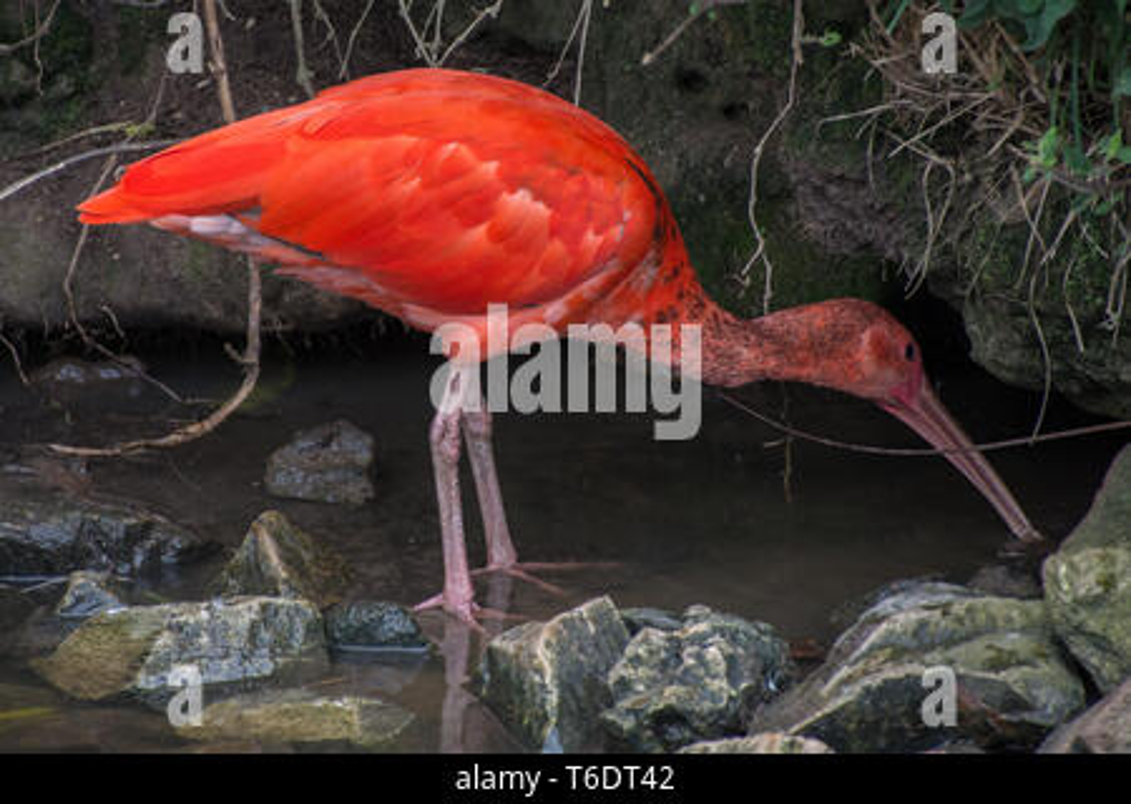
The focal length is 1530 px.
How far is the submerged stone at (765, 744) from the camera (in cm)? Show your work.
Endpoints: (680, 749), (832, 749)
True size: about 28.9 cm
Size in the image = 832 - 680 = 152 px
Depth = focal length * true size / size in the image = 1530 * 28.9 / 152 = 290.9 cm
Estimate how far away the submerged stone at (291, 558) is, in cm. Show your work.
Endpoints: (216, 578), (350, 578)
True size: about 34.8 cm
Size in the image = 350 - 216 = 134 px
Depth = focal length * true size / size in the image = 1530 * 34.8 / 134 = 397.3 cm
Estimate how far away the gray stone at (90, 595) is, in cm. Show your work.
Endpoints: (54, 612), (120, 593)
True size: about 17.7 cm
Size in the image = sqrt((120 - 54)^2 + (612 - 593)^2) = 69 px
Depth = focal length * true size / size in the image = 1530 * 17.7 / 69 = 392.5 cm
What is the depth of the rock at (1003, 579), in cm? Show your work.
Endpoints: (967, 581), (1041, 590)
True size: about 19.7 cm
Size in the image = sqrt((1041 - 967)^2 + (590 - 581)^2) = 75 px
Depth = focal length * true size / size in the image = 1530 * 19.7 / 75 = 401.9 cm
